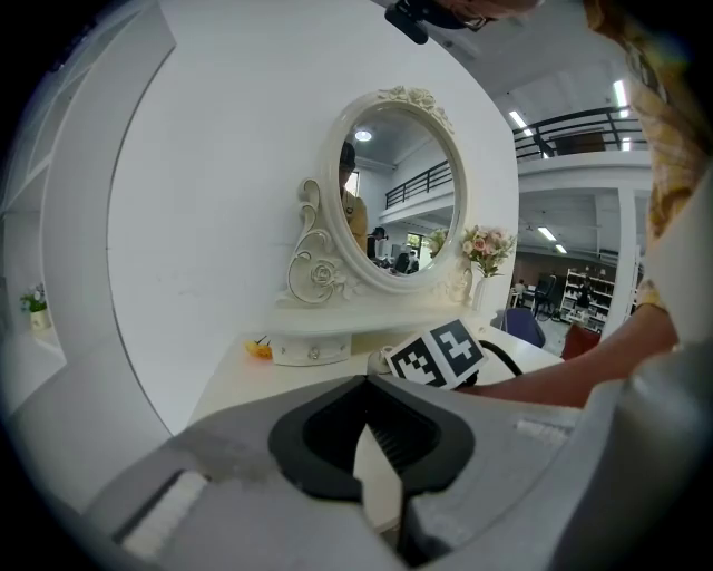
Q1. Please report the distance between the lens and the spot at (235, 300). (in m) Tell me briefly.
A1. About 0.393 meters.

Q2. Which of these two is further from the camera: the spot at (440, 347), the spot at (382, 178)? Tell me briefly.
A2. The spot at (382, 178) is further.

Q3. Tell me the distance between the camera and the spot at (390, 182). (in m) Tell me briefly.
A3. The depth is 0.453 meters.

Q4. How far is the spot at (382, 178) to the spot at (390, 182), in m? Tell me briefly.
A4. That's roughly 0.028 meters.

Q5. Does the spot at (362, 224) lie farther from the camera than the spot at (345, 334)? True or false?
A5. true

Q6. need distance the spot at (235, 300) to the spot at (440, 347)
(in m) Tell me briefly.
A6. Best guess: 0.478 meters.

